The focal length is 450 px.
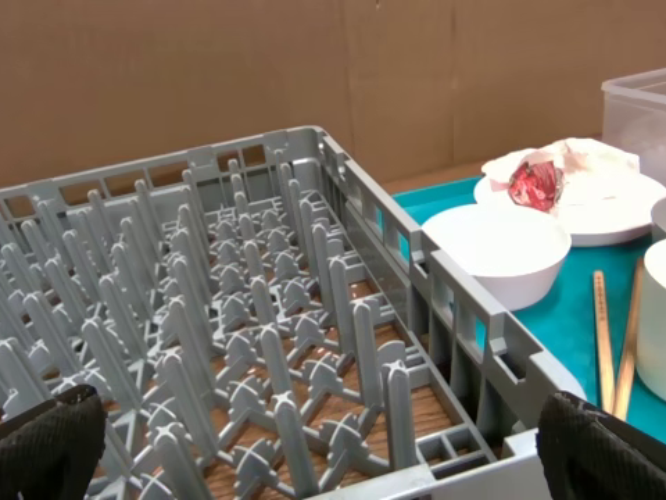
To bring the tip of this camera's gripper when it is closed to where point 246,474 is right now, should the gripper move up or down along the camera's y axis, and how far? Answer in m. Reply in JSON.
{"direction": "down", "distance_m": 0.088}

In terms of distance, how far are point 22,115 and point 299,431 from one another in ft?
1.702

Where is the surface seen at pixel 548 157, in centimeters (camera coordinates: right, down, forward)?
(25.3, -10.8, 53.3)

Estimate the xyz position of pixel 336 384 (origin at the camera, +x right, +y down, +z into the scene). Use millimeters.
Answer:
(2, 89, 299)

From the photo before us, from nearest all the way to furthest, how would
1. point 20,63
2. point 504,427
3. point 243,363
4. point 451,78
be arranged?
point 504,427 < point 243,363 < point 20,63 < point 451,78

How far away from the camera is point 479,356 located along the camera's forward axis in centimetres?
24.3

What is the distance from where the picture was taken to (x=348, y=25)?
0.542 meters

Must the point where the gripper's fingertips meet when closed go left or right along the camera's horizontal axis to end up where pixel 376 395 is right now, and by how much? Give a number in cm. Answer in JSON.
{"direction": "right", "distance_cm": 3.1}

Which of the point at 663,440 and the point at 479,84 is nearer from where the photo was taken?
the point at 663,440

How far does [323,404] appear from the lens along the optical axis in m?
0.301

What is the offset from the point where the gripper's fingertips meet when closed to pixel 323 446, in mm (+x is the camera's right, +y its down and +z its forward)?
(-2, 82, 170)

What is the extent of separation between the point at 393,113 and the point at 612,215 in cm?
29.0

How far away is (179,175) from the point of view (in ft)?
1.854

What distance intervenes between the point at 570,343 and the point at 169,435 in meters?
0.278

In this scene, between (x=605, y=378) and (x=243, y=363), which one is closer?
(x=605, y=378)

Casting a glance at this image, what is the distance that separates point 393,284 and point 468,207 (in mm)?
123

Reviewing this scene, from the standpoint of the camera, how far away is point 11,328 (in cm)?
36.8

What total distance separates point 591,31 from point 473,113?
191mm

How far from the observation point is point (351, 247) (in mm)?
457

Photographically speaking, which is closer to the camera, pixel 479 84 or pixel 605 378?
pixel 605 378

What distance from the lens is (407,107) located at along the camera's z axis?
60.7 centimetres

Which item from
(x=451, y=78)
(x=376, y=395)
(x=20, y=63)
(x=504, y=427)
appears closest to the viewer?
(x=504, y=427)

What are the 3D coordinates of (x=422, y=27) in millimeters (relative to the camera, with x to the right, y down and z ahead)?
(111, -277, 563)

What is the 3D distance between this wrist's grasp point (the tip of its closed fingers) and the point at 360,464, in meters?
0.182

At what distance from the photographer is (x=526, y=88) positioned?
2.085ft

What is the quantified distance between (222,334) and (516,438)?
0.255m

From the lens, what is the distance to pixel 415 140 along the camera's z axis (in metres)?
0.632
